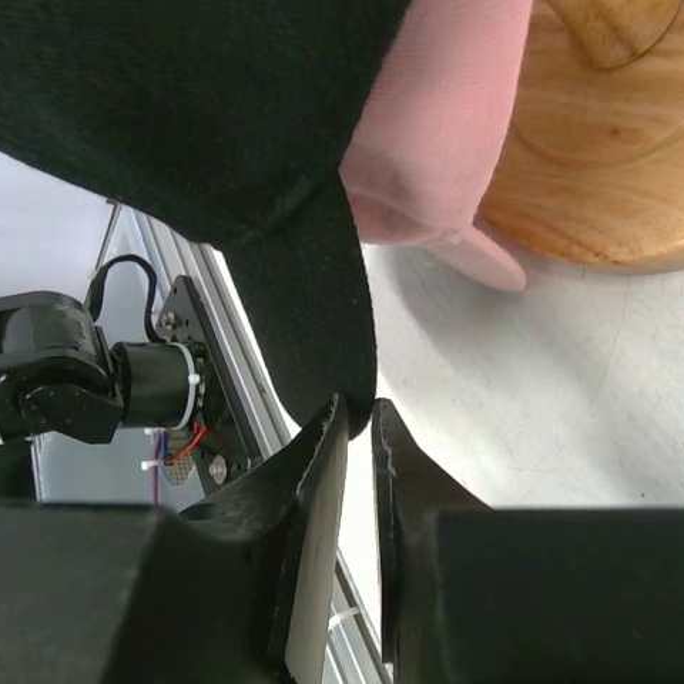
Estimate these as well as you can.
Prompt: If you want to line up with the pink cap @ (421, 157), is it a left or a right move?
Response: The pink cap @ (421, 157)? right.

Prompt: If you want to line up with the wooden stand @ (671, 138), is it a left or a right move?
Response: The wooden stand @ (671, 138)? right.

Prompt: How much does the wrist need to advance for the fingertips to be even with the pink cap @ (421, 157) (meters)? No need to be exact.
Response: 0.03 meters along the approach axis.

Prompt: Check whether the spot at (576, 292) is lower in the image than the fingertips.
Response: No.

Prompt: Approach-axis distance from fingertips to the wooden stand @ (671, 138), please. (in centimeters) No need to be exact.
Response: Roughly 7 centimeters ahead of the tips.

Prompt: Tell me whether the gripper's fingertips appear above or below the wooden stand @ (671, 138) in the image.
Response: The gripper's fingertips appear below the wooden stand @ (671, 138) in the image.

